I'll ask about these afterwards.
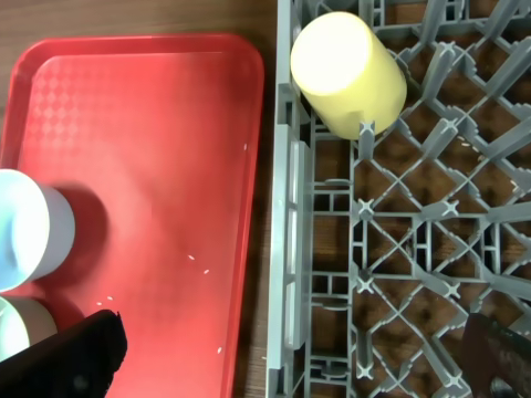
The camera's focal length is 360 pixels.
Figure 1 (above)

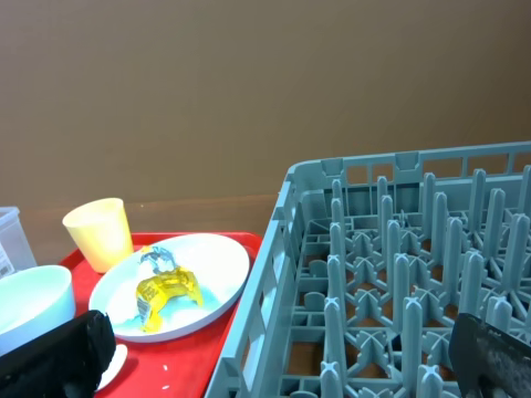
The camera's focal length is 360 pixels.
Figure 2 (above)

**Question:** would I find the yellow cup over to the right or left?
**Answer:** left

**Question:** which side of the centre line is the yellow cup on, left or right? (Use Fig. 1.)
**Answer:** right

